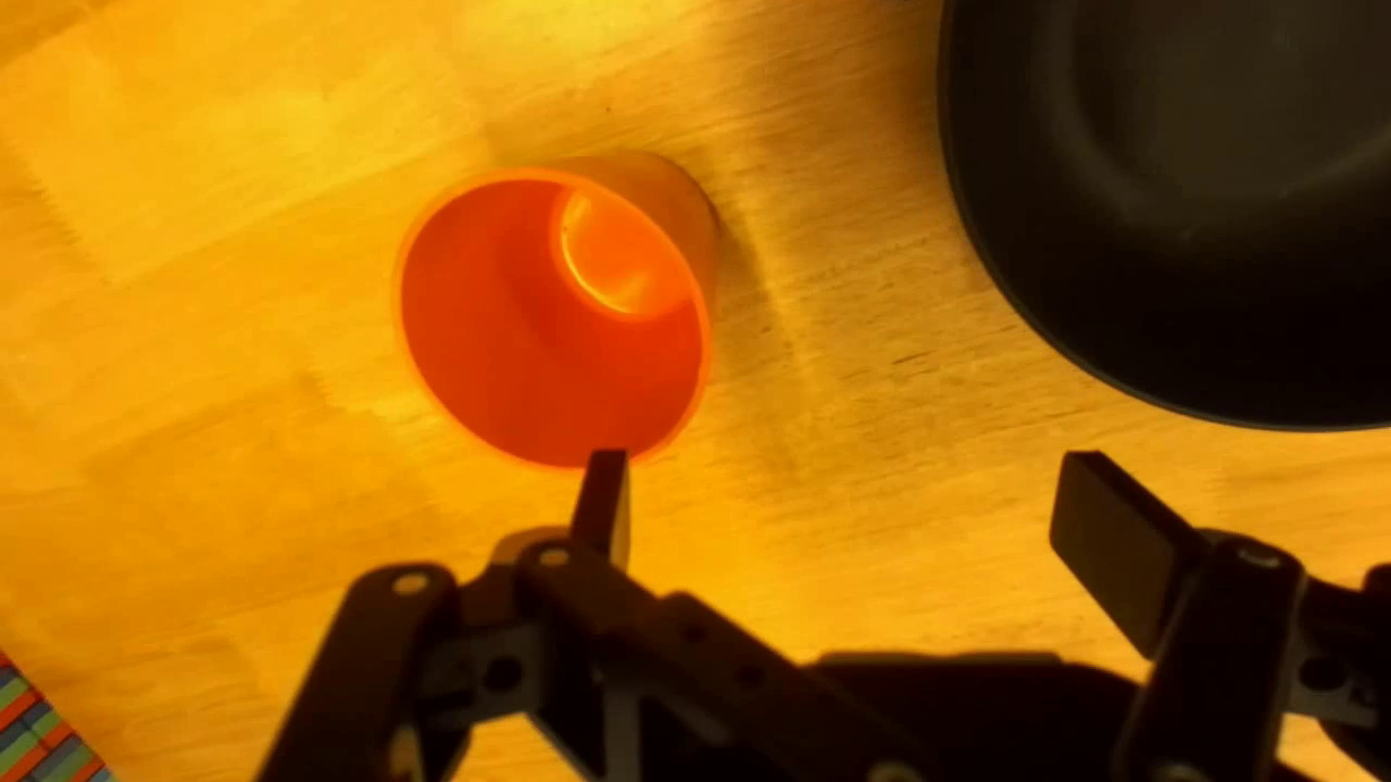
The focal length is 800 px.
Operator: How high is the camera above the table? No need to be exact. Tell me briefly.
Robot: The camera is at 25 centimeters.
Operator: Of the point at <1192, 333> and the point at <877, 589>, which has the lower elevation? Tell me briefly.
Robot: It's the point at <877, 589>.
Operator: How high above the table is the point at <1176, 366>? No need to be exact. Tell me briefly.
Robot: Its height is 5 centimeters.
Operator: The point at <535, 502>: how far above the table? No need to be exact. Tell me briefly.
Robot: It's 0 centimeters up.
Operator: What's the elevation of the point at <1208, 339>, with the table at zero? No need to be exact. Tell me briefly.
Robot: It's 4 centimeters up.
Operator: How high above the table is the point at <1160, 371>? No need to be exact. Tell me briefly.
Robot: Its height is 6 centimeters.
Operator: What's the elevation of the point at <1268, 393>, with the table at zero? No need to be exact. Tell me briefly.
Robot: Its height is 6 centimeters.
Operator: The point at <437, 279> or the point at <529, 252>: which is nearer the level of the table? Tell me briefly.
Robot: The point at <529, 252> is lower.
